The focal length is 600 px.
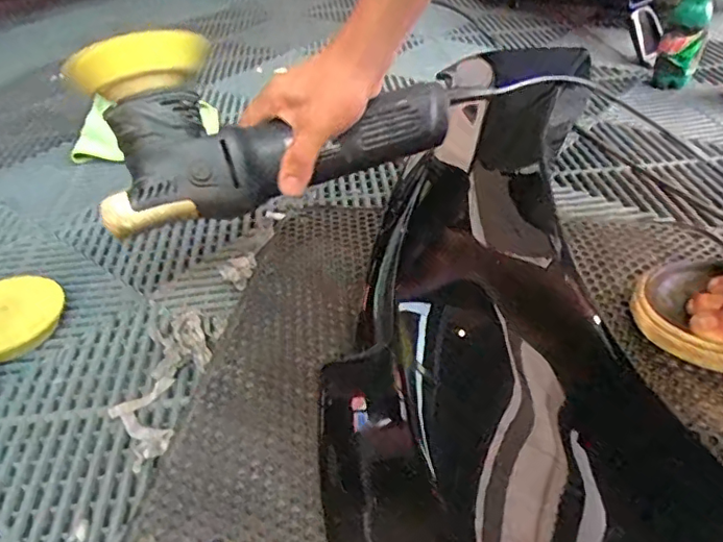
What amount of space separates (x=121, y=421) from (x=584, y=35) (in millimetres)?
967

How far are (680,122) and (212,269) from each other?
629mm

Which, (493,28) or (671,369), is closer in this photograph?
(671,369)

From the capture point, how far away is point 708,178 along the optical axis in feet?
2.221

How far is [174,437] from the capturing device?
430 mm

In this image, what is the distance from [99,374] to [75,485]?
10.4 cm

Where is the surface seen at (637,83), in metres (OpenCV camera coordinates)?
(0.415, -0.281, 0.895)

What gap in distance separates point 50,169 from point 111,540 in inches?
21.67

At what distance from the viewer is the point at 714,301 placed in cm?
45.5

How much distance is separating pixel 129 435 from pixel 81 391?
0.243 ft

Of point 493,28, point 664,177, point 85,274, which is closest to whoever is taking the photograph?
point 85,274

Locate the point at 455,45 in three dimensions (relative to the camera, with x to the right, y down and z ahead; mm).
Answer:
(177, -425, 1123)

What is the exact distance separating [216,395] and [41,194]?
1.410 feet

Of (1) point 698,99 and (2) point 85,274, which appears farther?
(1) point 698,99

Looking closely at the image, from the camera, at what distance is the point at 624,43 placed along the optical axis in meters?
1.009

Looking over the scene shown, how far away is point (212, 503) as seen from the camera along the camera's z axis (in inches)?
15.17

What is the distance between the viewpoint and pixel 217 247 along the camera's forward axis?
64.0cm

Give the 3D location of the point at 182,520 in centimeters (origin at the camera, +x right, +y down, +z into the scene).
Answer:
(-11.4, 15.8, 37.8)

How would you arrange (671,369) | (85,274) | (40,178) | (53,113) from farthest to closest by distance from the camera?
(53,113)
(40,178)
(85,274)
(671,369)

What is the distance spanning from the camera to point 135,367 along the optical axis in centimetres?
50.2

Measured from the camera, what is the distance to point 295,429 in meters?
0.427

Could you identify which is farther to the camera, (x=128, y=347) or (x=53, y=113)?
(x=53, y=113)

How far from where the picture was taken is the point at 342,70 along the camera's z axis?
455 mm
